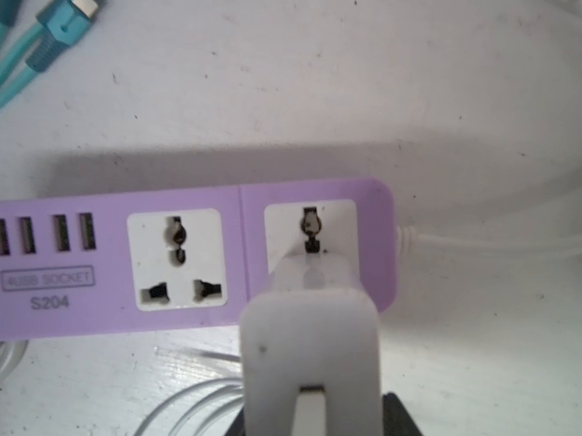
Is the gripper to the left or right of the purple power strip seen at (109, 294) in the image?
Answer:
Right
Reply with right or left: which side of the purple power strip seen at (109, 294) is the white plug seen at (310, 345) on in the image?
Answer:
Right
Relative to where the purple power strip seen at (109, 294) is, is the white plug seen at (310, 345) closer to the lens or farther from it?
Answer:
Closer
